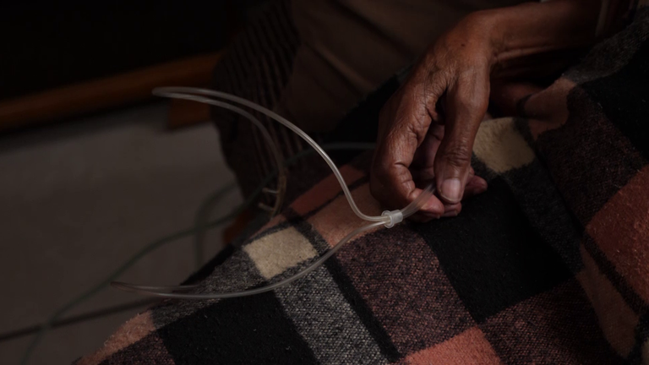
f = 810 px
The nasal cannula tubing at (x=377, y=221) is at a depth of 554 mm.
Comparing pixel (x=584, y=302) with pixel (x=423, y=14), the nearer to the camera is pixel (x=584, y=302).
Relative to the camera, pixel (x=648, y=163) sits at a depth of 515 mm.
Pixel (x=572, y=302) appears at a camera distance of 534 mm.
The distance separating the nasal cannula tubing at (x=377, y=221) and pixel (x=572, y=302) is roughly 140 mm.
